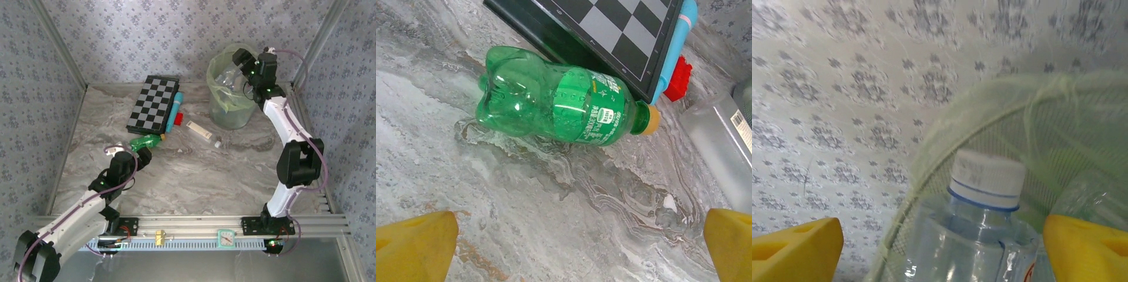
The gripper tips — how far from the checkerboard at pixel 623,18? Tell me briefly.
=> I estimate 23.9 centimeters.
